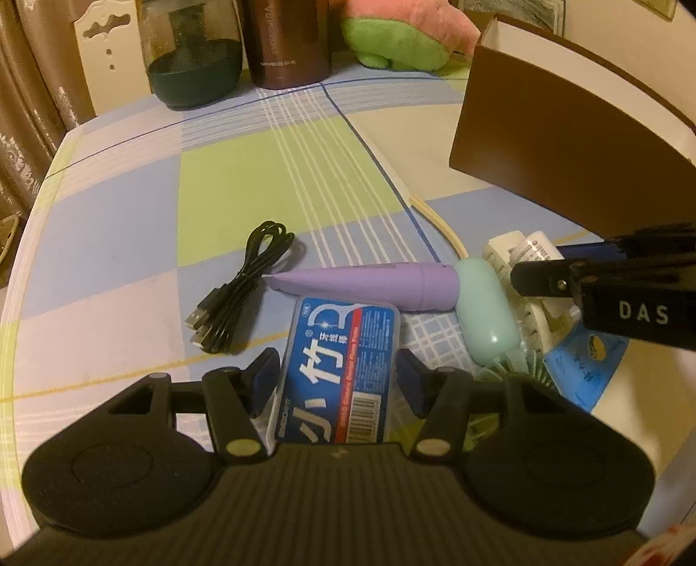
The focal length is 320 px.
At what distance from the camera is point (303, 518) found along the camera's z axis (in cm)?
4.2

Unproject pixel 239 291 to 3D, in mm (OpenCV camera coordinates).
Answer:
(-58, 9, 184)

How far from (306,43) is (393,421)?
0.392m

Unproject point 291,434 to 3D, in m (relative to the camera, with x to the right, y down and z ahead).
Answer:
(-0.020, 0.066, 0.123)

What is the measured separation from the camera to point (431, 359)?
0.585 ft

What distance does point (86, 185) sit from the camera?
0.868ft

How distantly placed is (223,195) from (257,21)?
0.746 feet

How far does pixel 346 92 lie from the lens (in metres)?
0.343

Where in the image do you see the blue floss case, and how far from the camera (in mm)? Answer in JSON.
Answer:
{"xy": [339, 375], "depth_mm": 137}

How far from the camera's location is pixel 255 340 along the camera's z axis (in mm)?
184

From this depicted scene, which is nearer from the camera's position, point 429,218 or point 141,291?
point 141,291

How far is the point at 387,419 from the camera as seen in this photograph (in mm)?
127

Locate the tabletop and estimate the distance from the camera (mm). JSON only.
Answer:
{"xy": [174, 218], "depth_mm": 235}

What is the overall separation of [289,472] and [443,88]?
0.442 meters

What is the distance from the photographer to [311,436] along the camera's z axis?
123 mm

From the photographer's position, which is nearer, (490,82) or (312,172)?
(490,82)

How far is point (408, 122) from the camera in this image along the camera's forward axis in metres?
0.308

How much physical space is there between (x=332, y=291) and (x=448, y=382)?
90 millimetres

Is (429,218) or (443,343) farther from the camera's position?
(429,218)
